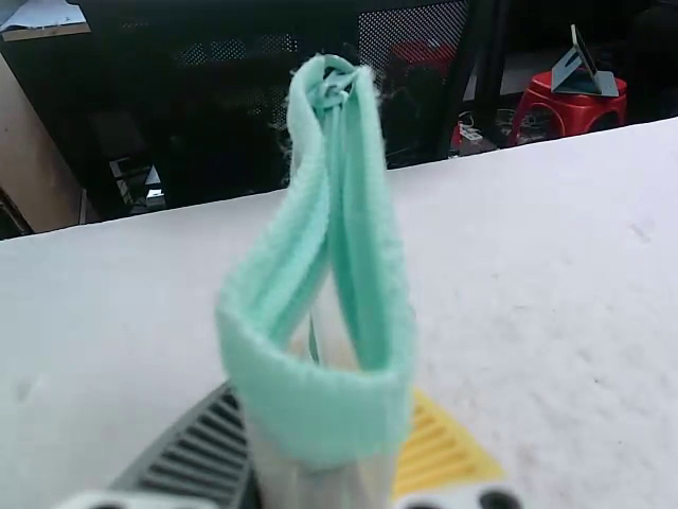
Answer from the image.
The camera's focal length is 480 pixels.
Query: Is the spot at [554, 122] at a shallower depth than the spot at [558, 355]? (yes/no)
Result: no
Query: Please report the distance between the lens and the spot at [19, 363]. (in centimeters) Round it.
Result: about 35cm
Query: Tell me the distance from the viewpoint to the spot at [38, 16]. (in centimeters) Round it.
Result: about 122cm
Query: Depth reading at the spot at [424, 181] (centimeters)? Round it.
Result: about 52cm
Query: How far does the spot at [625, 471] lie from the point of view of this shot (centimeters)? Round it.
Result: about 27cm
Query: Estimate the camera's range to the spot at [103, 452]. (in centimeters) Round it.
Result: about 29cm
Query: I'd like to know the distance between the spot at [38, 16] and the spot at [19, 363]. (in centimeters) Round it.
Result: about 124cm
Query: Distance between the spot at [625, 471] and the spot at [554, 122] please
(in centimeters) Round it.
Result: about 150cm
